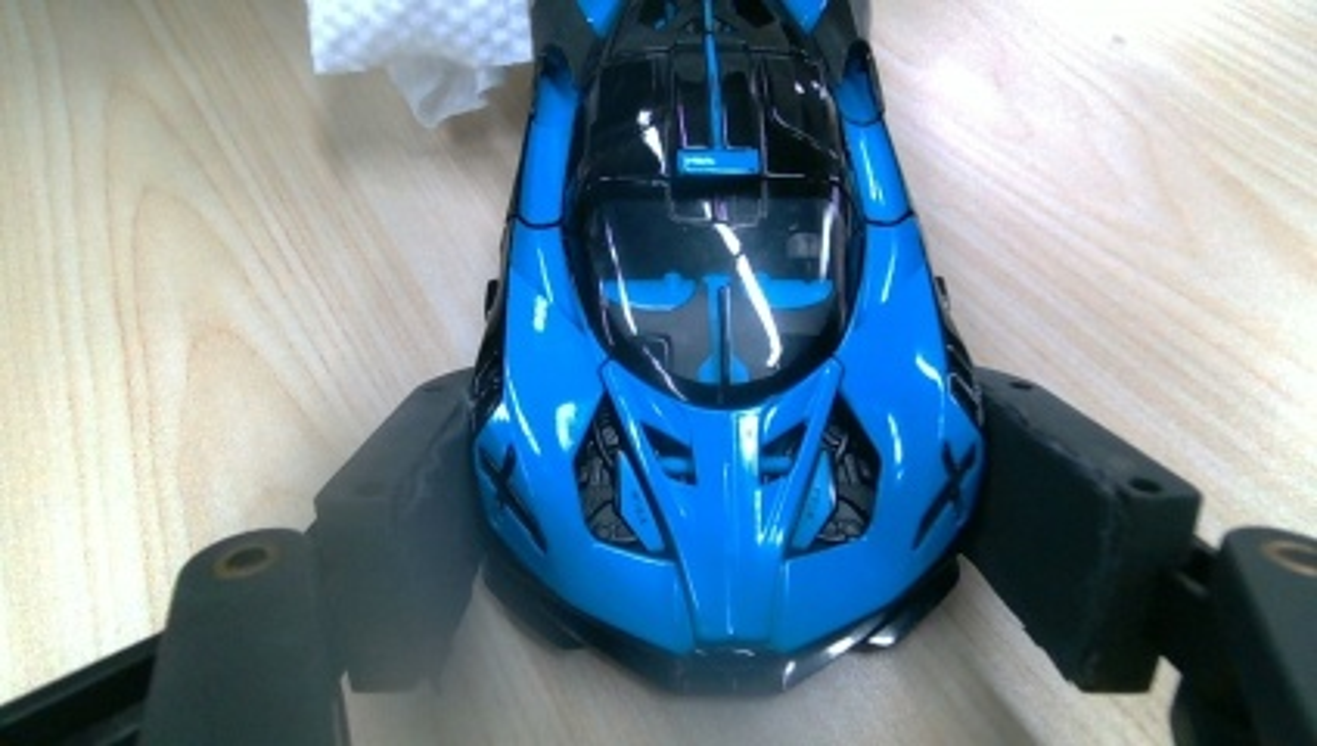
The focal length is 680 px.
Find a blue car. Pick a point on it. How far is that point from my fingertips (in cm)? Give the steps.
Where the fingertips would meet: at (710, 411), depth ≈ 11.2 cm
Blue car: at (728, 408), depth ≈ 7.8 cm
Ahead = object depth - fingertip depth = 7.8 - 11.2 = -3.4 cm
Right of the fingertips ≈ -0.1 cm
Down from the fingertips ≈ -0.2 cm
Total distance = sqrt(ahead^2 + right^2 + down^2) = sqrt((-3.4)^2 + (-0.1)^2 + (-0.2)^2) = 3.4 cm
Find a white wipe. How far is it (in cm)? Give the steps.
Location: (445, 41)
Edges: (315, 63), (514, 63)
Size in the image = 514 - 315 = 199 px
True size ≈ 3.6 cm
Depth = focal length * true size / size in the image = 680 * 3.6 / 199 = 12.3 cm
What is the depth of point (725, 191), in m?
0.086
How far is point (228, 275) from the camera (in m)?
0.131
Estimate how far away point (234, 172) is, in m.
0.145
